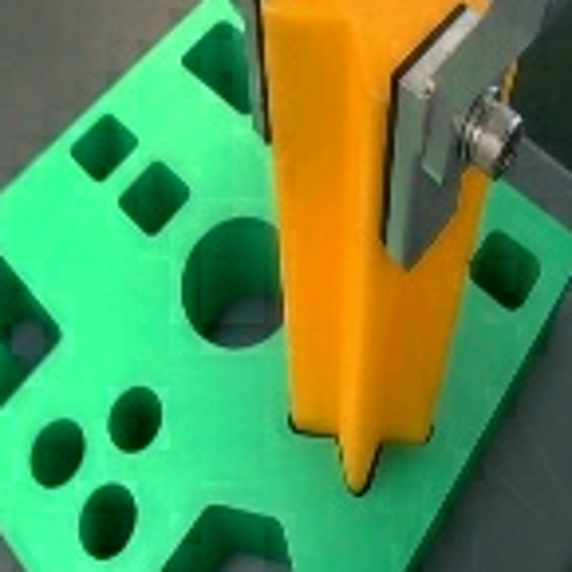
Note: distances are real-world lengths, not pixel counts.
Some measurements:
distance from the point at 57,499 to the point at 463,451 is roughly 16.2 centimeters
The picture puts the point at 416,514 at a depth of 23.4 centimeters.
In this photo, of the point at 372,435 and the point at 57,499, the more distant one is the point at 57,499.
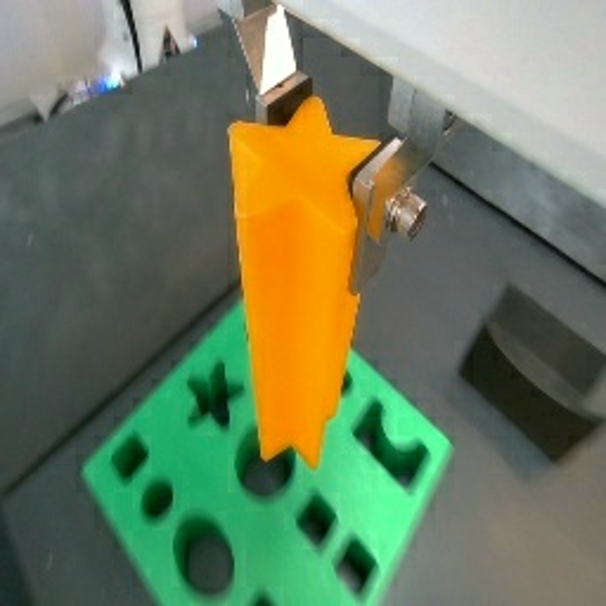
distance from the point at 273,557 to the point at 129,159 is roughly 32.2 centimeters
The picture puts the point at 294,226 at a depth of 12.9 centimeters.
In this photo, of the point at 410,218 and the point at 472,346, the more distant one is the point at 472,346.
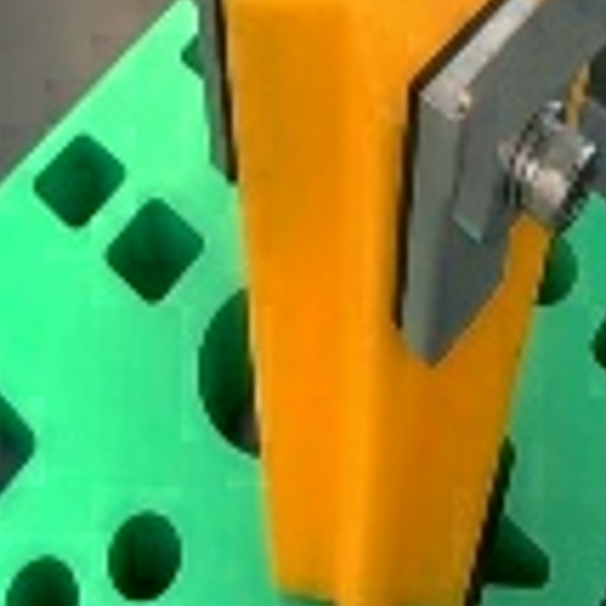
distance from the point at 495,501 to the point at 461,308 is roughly 14.5 centimeters
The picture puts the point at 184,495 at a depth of 27.4 centimeters.
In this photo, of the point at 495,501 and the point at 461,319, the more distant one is the point at 495,501.
